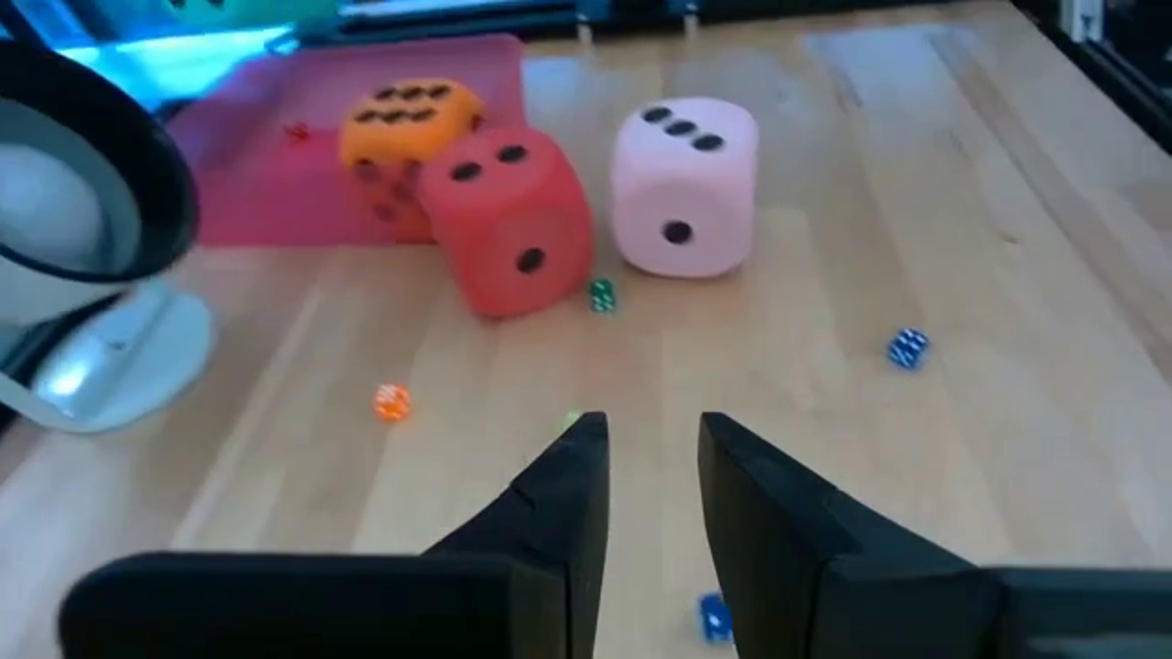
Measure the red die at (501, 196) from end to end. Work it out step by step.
Physical span ~ 11.3 cm
Edge pixels: (472, 136), (552, 302)
Span in the image = sqrt((552 - 472)**2 + (302 - 136)**2) = 184 px
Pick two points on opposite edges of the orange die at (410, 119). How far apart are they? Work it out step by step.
Physical span ~ 10.4 cm
Edge pixels: (342, 126), (483, 113)
Span in the image = sqrt((483 - 342)**2 + (126 - 113)**2) = 142 px
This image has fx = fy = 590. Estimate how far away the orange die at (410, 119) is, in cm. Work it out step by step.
Distance = focal length * physical span / span in the image = 590 * 10.4 / 142 = 43.2 cm
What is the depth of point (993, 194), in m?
0.394
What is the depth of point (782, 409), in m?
0.299
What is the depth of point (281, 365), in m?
0.354
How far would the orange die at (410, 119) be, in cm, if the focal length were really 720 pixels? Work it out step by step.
Distance = focal length * physical span / span in the image = 720 * 10.4 / 142 = 52.7 cm
